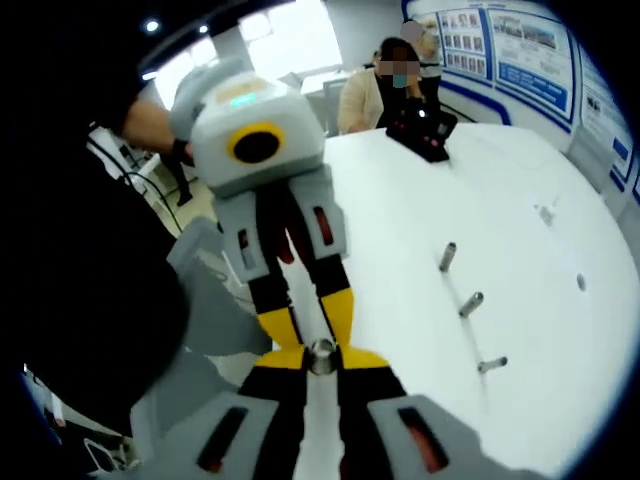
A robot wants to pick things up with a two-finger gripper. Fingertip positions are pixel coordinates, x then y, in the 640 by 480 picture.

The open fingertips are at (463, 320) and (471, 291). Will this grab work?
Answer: Yes

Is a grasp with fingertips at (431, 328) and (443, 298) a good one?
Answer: No

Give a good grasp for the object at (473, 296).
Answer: [[466, 325], [474, 289]]

